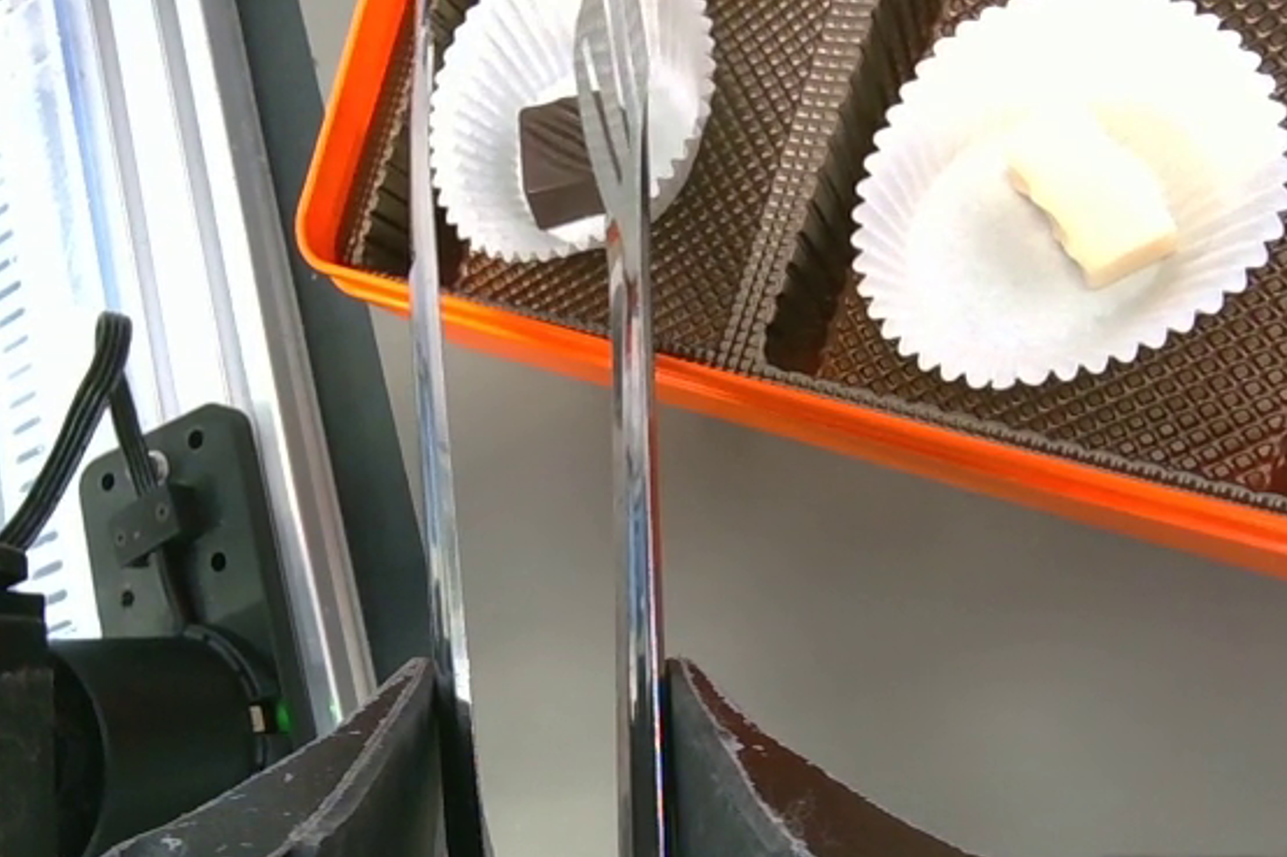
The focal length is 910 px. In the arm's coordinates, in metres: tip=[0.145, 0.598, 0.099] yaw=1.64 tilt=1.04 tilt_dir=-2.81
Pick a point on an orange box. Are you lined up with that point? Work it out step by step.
Orange box: at (1223, 530)
Going straight down, the gripper lands at: (691, 672)
Gap right in the image ≈ 0.100 m
Gap up in the image ≈ 0.023 m
Image right, in the arm's axes = (cos(yaw), sin(yaw)) = (cos(1.64), sin(1.64)) = (-0.069, 0.998)
Image up, in the arm's axes = (-sin(yaw), cos(yaw)) = (-0.998, -0.069)
Move = gap right * image right + gap up * image up = 0.100 * (-0.069, 0.998) + 0.023 * (-0.998, -0.069) = (-0.030, 0.098) m
Goal = tip + move = (0.145, 0.598) + (-0.030, 0.098) = (0.115, 0.696) m
Length of the move = sqrt((-0.030)^2 + 0.098^2) = 0.102 m
Lined up (within 0.02 m)? 0.102 >= 0.02, so no
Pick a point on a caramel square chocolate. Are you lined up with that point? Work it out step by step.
Caramel square chocolate: at (558, 175)
Going straight down, the gripper lands at: (691, 672)
Gap right in the image ≈ -0.018 m
Gap up in the image ≈ 0.113 m
Image right, in the arm's axes = (cos(yaw), sin(yaw)) = (cos(1.64), sin(1.64)) = (-0.069, 0.998)
Image up, in the arm's axes = (-sin(yaw), cos(yaw)) = (-0.998, -0.069)
Move = gap right * image right + gap up * image up = -0.018 * (-0.069, 0.998) + 0.113 * (-0.998, -0.069) = (-0.112, -0.026) m
Goal = tip + move = (0.145, 0.598) + (-0.112, -0.026) = (0.033, 0.572) m
Length of the move = sqrt((-0.112)^2 + (-0.026)^2) = 0.115 m
Lined up (within 0.02 m)? 0.115 >= 0.02, so no
